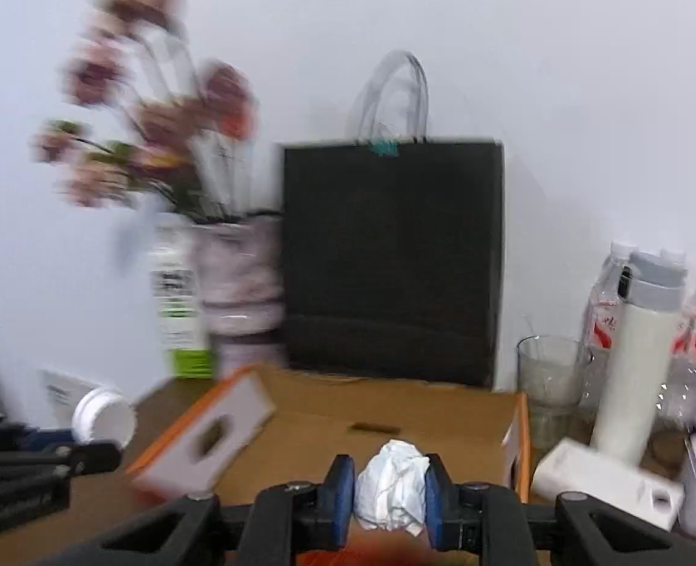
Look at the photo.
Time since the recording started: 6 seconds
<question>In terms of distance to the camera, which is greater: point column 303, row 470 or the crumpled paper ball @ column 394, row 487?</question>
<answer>Point column 303, row 470</answer>
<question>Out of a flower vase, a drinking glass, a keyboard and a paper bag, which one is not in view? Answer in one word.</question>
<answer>Keyboard</answer>
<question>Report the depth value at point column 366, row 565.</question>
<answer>27.2cm</answer>
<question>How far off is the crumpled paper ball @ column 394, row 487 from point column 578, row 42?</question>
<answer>51.1cm</answer>
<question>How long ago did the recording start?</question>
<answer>The recording started 6 seconds ago.</answer>
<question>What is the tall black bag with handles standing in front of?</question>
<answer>A white wall</answer>
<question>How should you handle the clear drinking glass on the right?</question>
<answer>Grip it gently and keep it upright, since glass can break.</answer>
